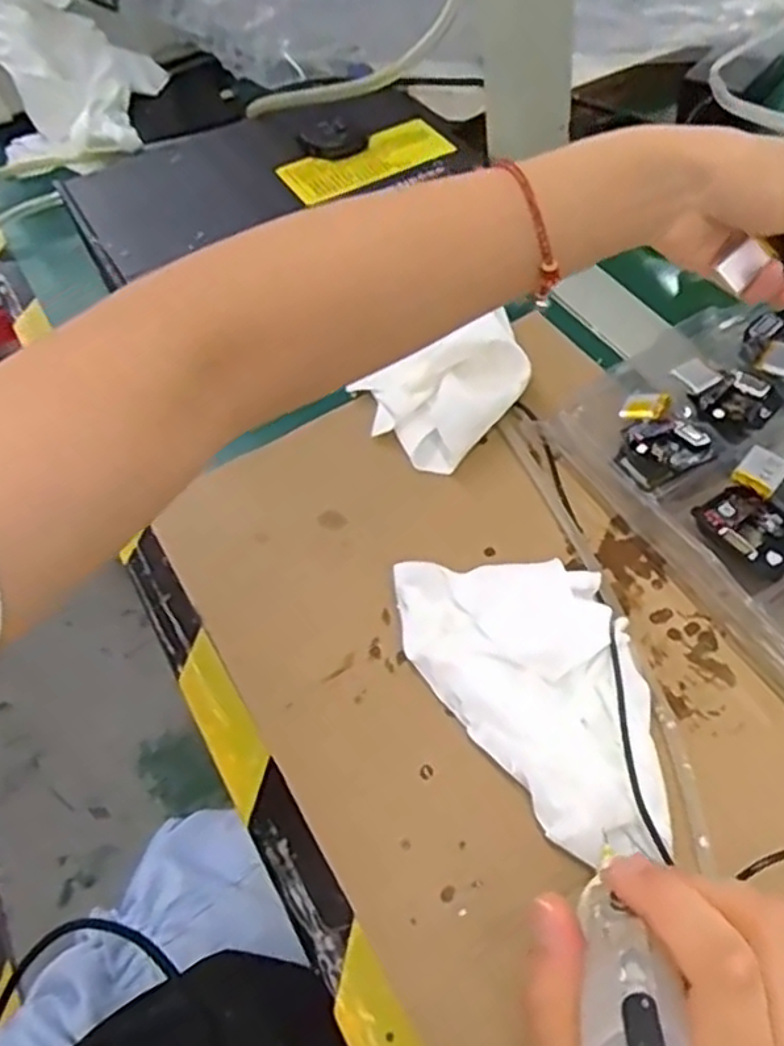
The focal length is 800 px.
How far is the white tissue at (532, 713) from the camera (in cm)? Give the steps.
Opposite edges: (556, 558), (556, 846)
Physical size ≈ 12.2 cm
Size in the image = 846 - 558 = 288 px
Depth = focal length · physical size / size in the image = 800 · 12.2 / 288 = 33.9 cm
